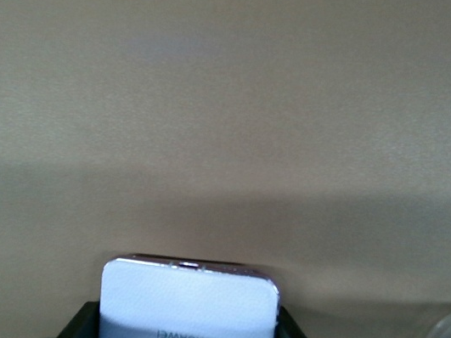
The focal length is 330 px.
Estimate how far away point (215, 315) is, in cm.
13.0
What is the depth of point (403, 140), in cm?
14.2
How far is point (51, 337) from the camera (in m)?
0.156
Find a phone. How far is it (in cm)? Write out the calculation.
Pixel: (187, 325)
Edge pixels: (99, 325), (273, 336)
Apparent size = sqrt((273 - 99)^2 + (336 - 325)^2) = 174 px
Physical size ≈ 7.1 cm
Distance from the camera = focal length * physical size / apparent size = 330 * 7.1 / 174 = 13.5 cm
